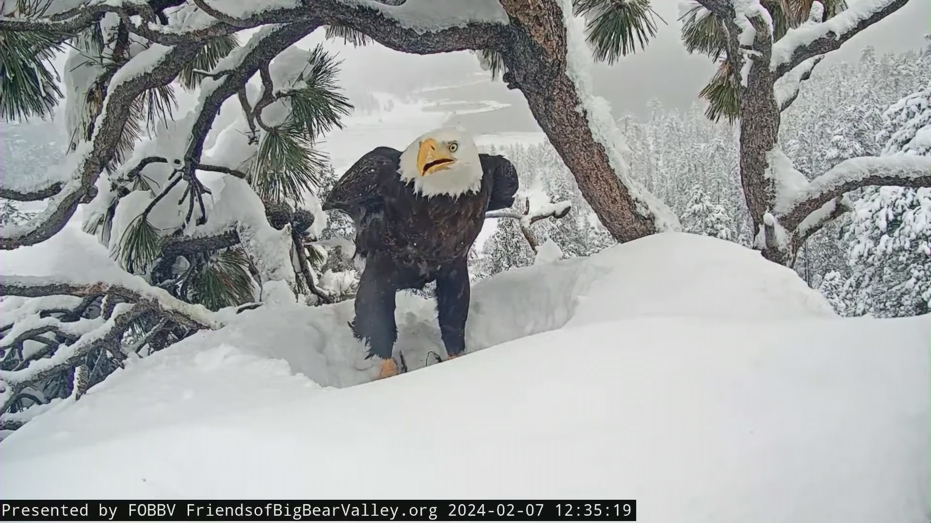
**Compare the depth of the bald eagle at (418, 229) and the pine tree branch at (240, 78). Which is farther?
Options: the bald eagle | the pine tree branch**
the pine tree branch

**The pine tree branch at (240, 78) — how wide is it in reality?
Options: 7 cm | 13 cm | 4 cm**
7 cm

